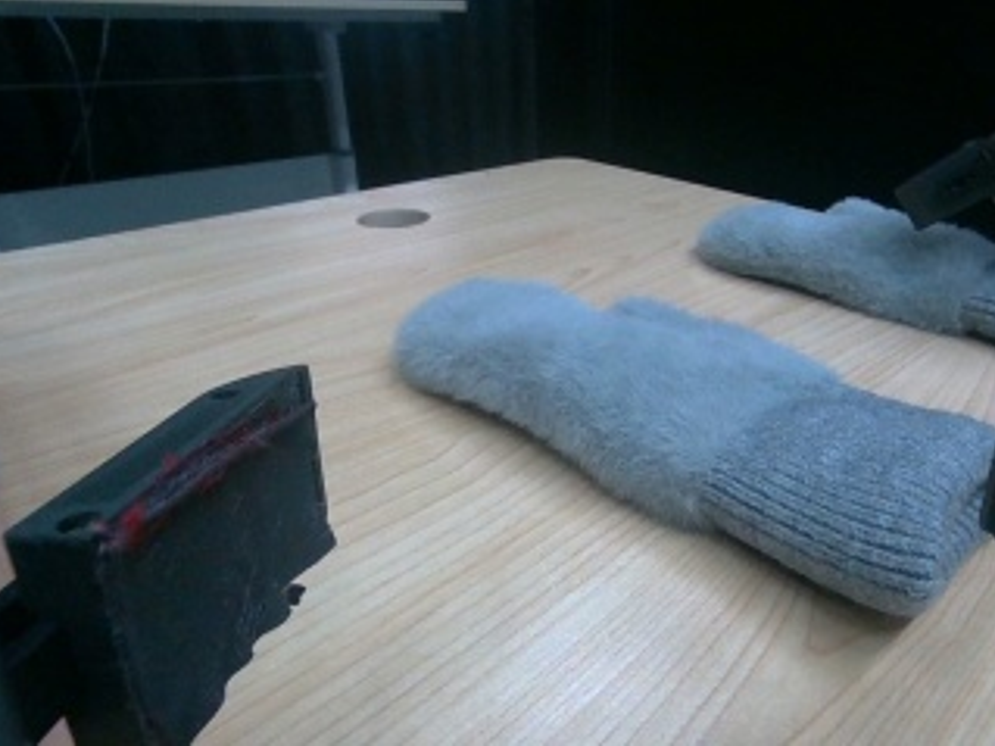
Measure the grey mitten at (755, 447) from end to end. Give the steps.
Actual span ≈ 20.3 cm
Endpoints: (413, 313), (979, 535)
Apparent span = √((979 − 413)² + (535 − 313)²) = 608 px
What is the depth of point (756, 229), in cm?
37.8
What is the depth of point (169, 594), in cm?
6.2
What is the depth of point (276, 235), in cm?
43.4
